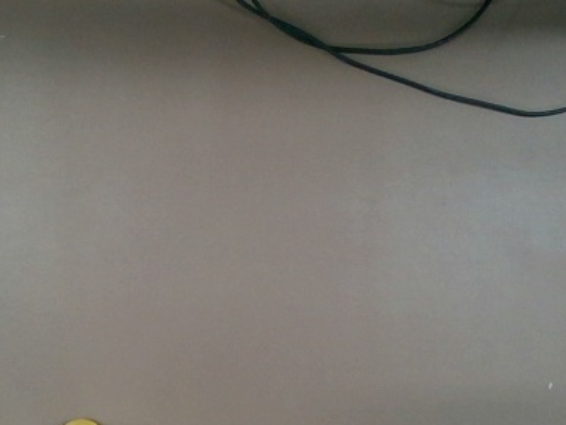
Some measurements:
Input: At what distance from the camera does the point at column 69, row 322 appear? Answer in a sentence.
Output: I'd estimate 20.9 inches.
Input: At what distance from the camera does the point at column 51, row 103 appear? Answer in a sentence.
Output: I'd estimate 21.8 inches.
Input: At what distance from the camera does the point at column 505, row 36 appear? Answer in a sentence.
Output: I'd estimate 24.8 inches.
